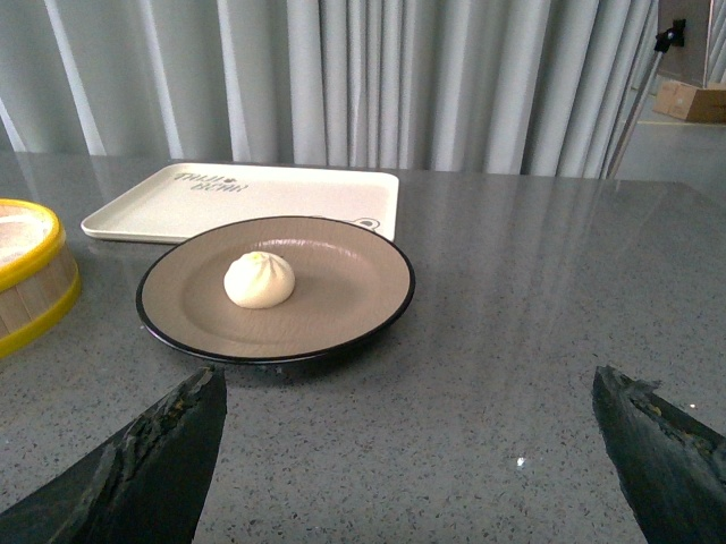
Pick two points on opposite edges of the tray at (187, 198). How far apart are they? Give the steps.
Actual size ≈ 38.7 cm
Edges: (109, 203), (396, 203)
Apparent size = 396 - 109 = 287 px
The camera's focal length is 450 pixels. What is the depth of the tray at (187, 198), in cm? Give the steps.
Distance from the camera = focal length × actual size / apparent size = 450 × 38.7 / 287 = 60.7 cm
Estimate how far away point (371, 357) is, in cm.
36.1
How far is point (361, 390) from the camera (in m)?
0.330
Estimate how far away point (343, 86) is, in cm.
71.9
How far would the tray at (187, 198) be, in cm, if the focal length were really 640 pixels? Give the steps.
Distance from the camera = focal length × actual size / apparent size = 640 × 38.7 / 287 = 86.3 cm
